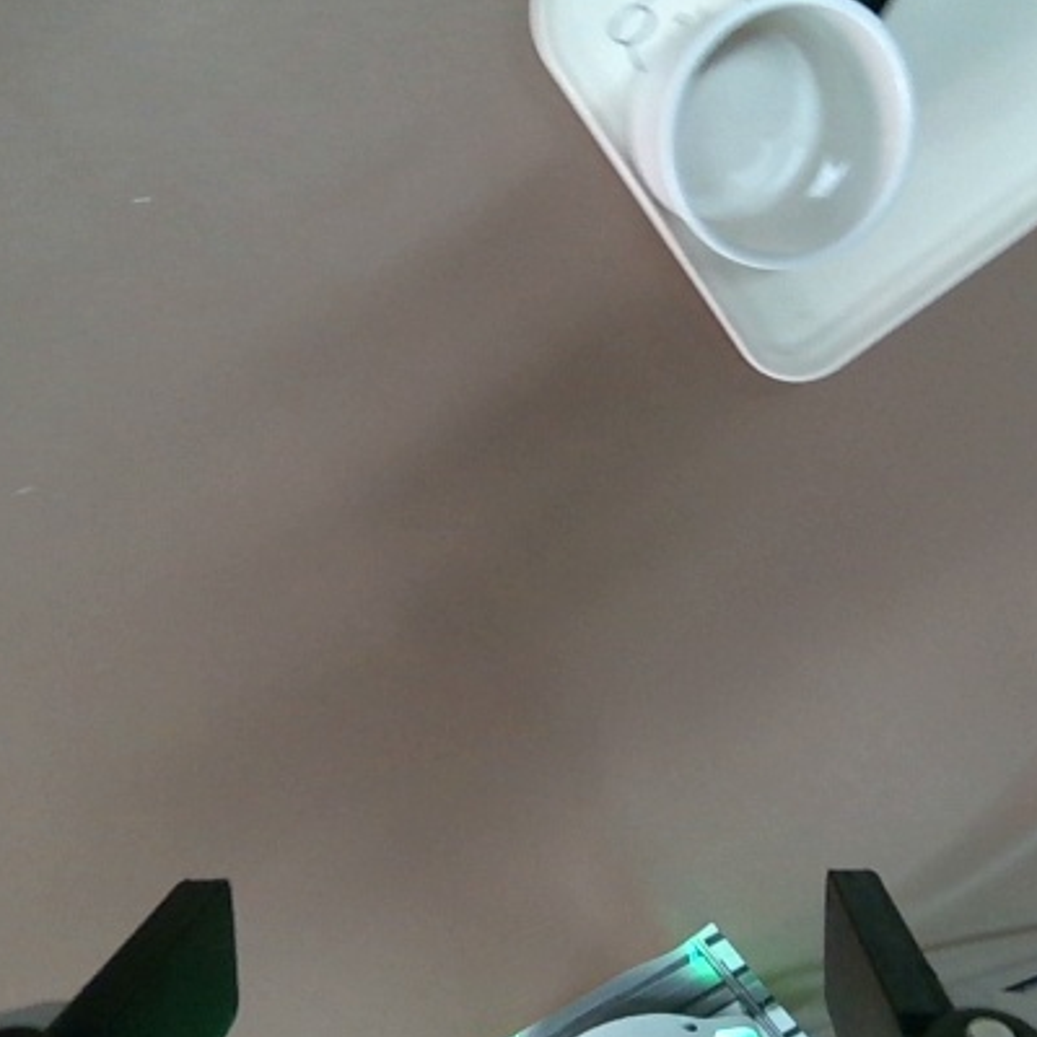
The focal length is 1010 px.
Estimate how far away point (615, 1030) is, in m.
0.65
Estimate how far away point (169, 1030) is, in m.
0.13
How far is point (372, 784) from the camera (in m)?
0.54
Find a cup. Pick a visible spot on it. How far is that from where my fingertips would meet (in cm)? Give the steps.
Where the fingertips would meet: at (536, 899), depth ≈ 16.4 cm
Cup: at (773, 133), depth ≈ 44.2 cm
Ahead = object depth − fingertip depth = 44.2 − 16.4 = 27.8 cm
Right of the fingertips ≈ 8.7 cm
Down from the fingertips ≈ -23.3 cm
Total distance = √(ahead² + right² + down²) = √(27.8² + 8.7² + (-23.3)²) = 37.3 cm
